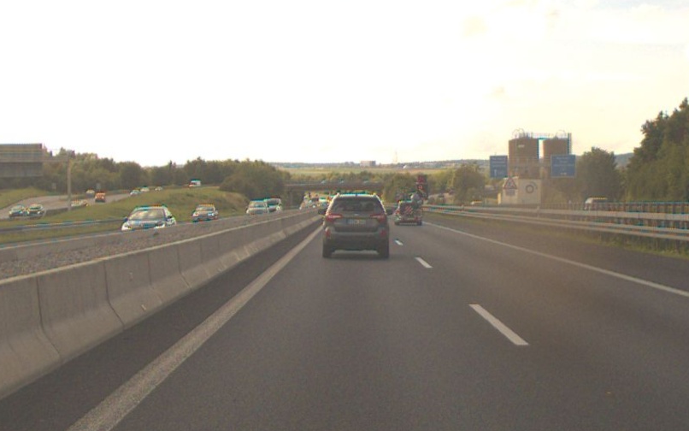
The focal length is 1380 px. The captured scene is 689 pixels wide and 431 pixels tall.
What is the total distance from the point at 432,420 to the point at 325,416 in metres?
0.77

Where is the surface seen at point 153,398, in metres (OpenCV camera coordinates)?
(-1.49, 1.37, 10.90)

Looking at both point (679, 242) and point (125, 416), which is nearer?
point (125, 416)

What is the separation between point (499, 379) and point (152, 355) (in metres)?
3.79

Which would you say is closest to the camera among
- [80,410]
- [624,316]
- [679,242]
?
[80,410]

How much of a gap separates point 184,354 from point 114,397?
3.09 metres

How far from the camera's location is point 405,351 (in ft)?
47.1

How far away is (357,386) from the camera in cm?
1167

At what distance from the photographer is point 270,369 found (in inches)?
504

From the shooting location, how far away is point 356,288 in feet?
82.1

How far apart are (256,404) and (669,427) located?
308cm

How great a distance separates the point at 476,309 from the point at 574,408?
9.33m

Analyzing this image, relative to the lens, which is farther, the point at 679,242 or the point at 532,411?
the point at 679,242

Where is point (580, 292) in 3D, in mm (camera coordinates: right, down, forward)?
(4064, 1263, 23697)

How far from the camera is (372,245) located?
3639cm

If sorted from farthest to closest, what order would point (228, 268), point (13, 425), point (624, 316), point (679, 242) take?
point (679, 242), point (228, 268), point (624, 316), point (13, 425)

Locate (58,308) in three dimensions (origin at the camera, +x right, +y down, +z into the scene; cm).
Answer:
(-277, 85, 1347)

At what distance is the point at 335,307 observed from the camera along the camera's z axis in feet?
66.8

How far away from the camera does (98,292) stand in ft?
51.2

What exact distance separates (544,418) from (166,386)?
11.0ft

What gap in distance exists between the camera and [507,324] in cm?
1750

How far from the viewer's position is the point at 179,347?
14675 mm

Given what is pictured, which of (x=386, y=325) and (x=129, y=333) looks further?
(x=386, y=325)
